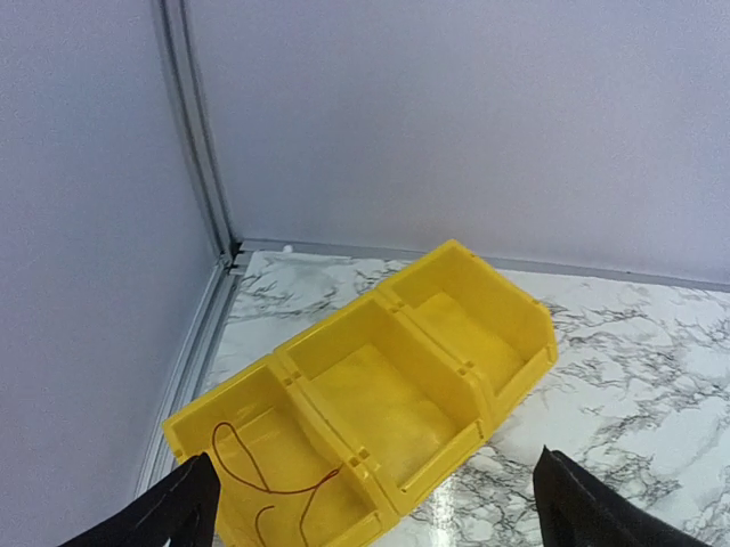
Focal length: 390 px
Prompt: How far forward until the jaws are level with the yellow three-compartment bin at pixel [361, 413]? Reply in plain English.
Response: I'd say 22.1 centimeters.

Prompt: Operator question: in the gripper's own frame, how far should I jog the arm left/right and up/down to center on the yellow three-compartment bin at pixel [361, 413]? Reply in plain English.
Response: The gripper should go 1.3 centimeters left and 18.9 centimeters down.

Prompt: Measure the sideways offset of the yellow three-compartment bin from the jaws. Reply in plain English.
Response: About 1.3 centimeters left.

